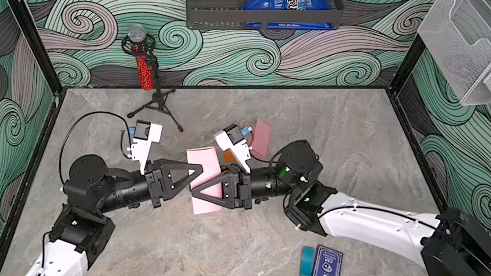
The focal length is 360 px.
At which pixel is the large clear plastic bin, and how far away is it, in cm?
(463, 39), 80.1 cm
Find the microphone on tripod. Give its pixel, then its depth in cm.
(137, 42), 101.6 cm
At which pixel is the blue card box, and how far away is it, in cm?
(329, 262), 83.9 cm
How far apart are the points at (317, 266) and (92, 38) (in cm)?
91.2
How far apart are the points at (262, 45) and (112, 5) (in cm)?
48.7
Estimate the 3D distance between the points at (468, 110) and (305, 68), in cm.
47.9
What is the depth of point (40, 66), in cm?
117.3
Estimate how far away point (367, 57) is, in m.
1.197
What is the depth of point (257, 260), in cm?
86.3
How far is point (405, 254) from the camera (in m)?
0.502
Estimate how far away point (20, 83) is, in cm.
104.3
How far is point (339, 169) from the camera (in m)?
1.026
